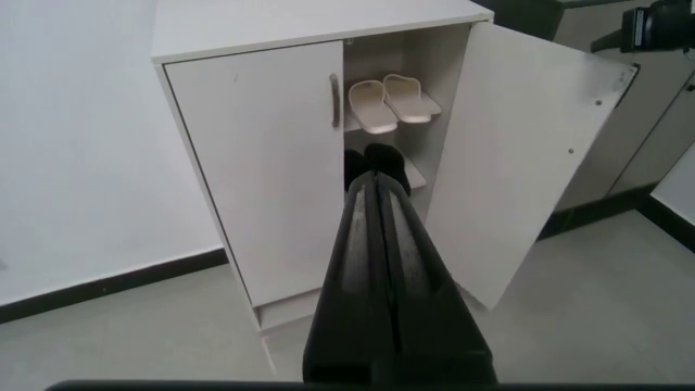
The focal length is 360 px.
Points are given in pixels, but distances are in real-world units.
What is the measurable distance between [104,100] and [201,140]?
38.4 cm

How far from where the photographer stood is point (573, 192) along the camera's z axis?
116.7cm

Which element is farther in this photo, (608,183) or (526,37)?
(608,183)

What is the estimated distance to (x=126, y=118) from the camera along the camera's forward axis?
81.7 centimetres

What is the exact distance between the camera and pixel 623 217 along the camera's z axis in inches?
56.61

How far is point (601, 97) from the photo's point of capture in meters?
0.590

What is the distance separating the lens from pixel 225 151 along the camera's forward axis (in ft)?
1.960

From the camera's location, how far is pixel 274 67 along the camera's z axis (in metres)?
0.535

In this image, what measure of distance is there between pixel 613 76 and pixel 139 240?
119.7cm

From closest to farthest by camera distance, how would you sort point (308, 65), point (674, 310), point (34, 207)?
point (308, 65) < point (34, 207) < point (674, 310)

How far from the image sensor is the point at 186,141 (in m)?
0.549

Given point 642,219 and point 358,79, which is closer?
point 358,79

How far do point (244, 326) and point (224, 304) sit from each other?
0.342 ft

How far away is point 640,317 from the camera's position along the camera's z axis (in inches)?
46.07

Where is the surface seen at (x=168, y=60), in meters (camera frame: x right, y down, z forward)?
(-0.234, -0.186, 0.471)

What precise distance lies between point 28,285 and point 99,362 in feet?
1.016

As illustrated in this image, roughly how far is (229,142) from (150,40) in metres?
0.327

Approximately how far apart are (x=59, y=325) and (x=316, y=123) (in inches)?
42.02

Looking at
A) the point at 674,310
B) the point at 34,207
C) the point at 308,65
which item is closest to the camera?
the point at 308,65

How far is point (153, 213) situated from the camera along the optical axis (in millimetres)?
1015

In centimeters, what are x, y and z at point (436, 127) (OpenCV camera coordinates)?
(22.4, -18.1, 88.6)

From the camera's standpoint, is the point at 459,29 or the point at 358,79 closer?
the point at 459,29

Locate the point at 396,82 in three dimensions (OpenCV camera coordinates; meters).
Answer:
(0.118, -0.273, 0.824)
